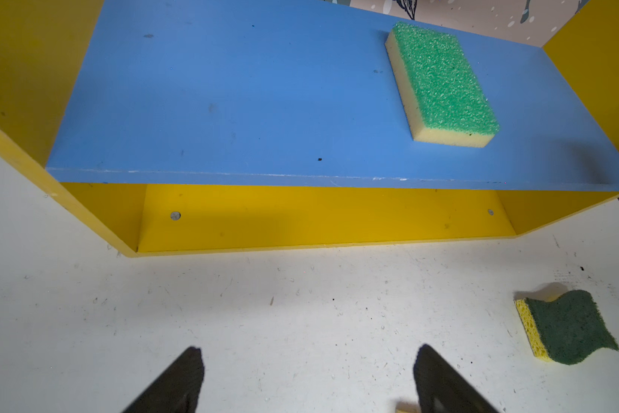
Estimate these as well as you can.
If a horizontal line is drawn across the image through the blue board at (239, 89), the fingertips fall below it.
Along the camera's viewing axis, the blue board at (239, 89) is 18 cm out.
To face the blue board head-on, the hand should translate 5 cm left and 8 cm up.
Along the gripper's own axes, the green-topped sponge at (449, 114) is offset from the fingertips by 11 cm right, 6 cm up and 14 cm forward.
